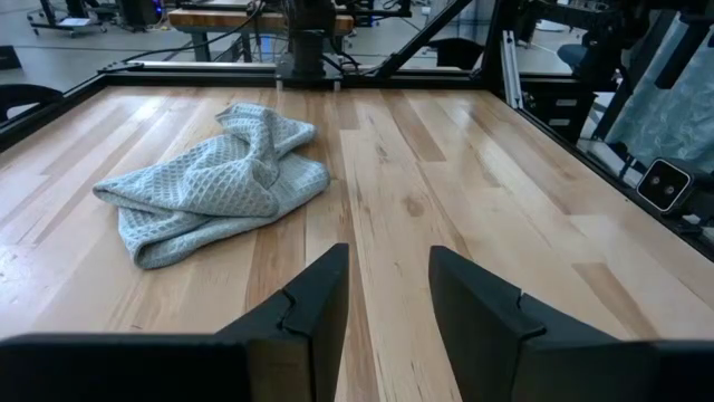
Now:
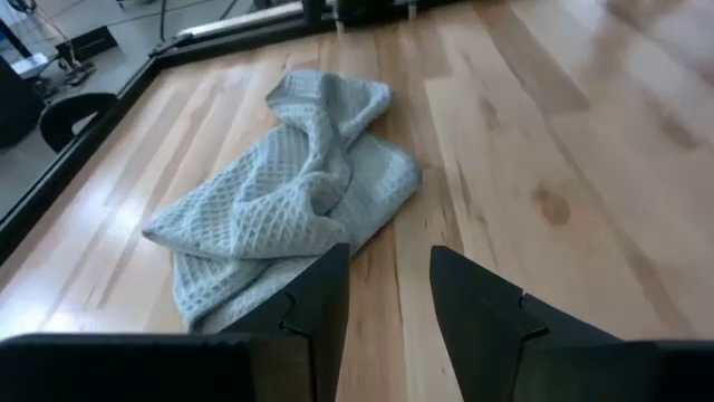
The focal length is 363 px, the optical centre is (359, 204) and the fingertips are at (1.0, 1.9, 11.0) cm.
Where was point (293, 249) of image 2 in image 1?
[231, 206]
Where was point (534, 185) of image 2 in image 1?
[404, 196]
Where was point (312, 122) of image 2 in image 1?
[256, 130]
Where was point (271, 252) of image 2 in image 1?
[213, 207]
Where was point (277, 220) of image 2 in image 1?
[224, 181]
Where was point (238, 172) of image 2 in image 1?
[188, 158]
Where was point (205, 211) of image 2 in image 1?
[158, 178]
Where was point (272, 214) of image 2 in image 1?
[221, 177]
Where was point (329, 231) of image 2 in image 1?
[261, 194]
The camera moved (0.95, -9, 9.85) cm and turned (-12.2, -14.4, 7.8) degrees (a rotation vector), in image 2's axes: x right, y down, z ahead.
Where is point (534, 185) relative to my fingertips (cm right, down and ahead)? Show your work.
Match in image 1: (404, 196)
Lens distortion: small
Without the rotation = (404, 196) rotated by (12.2, 14.4, -7.8) degrees = (497, 100)
Disparity in y = 100 - 185 = -85 px
Pixels from centre = 100 - 204 = -104 px
Depth = (focal length * move down - pixels from centre * move ahead) / disparity = (363 * (-9) - (-104) * 9.85) / (-85) = (-3267 - (-1024.4)) / (-85) = -2242.6 / (-85) = 26.4 cm
Right of the camera = (x - centre x) * depth / focal length = (534 - 359) * 26.4 / 363 = 12.7 cm
Down from the camera = (y - centre y) * depth / focal length = (185 - 204) * 26.4 / 363 = -1.4 cm
Offset = (right, down, depth) - fingertips = (12.7, -1.4, 26.4) - (1.0, 1.9, 11.0) = (11.7, -3.3, 15.4) cm
Is that point where the fingertips would close? no
